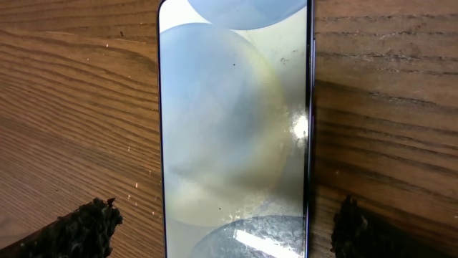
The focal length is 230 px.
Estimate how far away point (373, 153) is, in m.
0.093
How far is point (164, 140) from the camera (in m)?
0.129
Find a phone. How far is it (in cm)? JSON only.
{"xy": [236, 44], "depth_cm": 10.7}
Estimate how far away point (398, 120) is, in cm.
8.8
